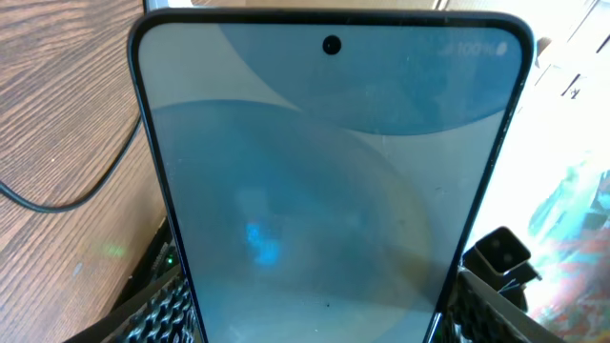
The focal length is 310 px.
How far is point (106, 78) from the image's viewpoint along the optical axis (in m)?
0.280

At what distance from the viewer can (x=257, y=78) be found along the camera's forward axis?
0.198 ft

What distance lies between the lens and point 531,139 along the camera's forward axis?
35.28 inches

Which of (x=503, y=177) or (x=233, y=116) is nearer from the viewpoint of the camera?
(x=233, y=116)

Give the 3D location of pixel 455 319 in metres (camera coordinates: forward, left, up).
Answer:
(0.083, -0.040, -0.040)

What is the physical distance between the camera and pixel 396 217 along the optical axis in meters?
0.075

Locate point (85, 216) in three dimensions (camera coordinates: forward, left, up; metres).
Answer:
(0.288, 0.207, -0.042)

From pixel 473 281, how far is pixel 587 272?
1.729m

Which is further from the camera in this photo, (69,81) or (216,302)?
(69,81)

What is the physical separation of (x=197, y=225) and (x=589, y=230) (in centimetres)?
152.3

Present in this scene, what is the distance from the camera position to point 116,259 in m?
0.361

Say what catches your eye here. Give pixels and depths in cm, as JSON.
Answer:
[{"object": "light blue screen", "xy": [324, 171], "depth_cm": 7.0}]

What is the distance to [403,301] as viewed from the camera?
0.088 meters

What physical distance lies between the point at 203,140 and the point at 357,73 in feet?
0.114

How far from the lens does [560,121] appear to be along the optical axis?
850 millimetres

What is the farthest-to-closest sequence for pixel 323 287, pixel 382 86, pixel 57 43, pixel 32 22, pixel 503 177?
pixel 503 177 > pixel 57 43 > pixel 32 22 > pixel 323 287 > pixel 382 86

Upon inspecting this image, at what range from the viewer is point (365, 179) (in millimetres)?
71

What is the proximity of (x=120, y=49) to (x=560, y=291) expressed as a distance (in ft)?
6.151
